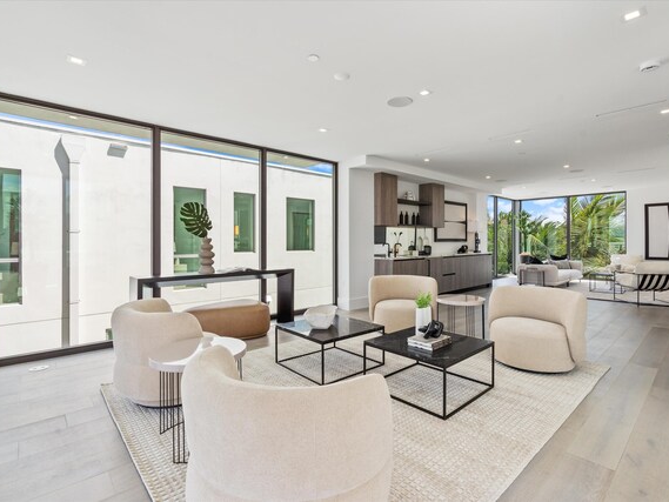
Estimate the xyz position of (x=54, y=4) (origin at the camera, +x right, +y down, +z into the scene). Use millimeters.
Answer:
(-1735, -1534, 2253)

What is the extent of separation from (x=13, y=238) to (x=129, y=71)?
223cm

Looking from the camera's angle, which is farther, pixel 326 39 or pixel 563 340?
pixel 563 340

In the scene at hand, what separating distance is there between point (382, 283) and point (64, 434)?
340 centimetres

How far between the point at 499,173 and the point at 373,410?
765 cm

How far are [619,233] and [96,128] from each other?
42.2 feet

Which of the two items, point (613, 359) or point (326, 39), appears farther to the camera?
point (613, 359)

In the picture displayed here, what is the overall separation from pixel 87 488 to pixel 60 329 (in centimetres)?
290

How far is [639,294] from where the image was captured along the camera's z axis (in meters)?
7.00

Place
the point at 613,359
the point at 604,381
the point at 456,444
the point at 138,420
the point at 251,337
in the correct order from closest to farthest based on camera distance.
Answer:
the point at 456,444 → the point at 138,420 → the point at 604,381 → the point at 613,359 → the point at 251,337

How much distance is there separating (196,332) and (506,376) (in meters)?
2.69

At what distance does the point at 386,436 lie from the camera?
122 centimetres

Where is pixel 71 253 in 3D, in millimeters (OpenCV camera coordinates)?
(-3000, 27, 4132)

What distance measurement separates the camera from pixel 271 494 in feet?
3.57

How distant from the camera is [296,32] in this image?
2470 millimetres

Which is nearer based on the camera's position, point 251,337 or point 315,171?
point 251,337

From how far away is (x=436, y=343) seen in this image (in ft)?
9.00

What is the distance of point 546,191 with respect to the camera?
1009cm

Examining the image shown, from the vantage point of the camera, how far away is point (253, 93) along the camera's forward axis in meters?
3.53

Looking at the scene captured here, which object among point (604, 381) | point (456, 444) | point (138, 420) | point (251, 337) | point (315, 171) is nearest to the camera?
point (456, 444)

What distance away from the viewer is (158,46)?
269cm

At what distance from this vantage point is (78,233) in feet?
13.7

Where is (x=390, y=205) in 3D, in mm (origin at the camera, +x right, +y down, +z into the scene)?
(1130, -909, 6948)
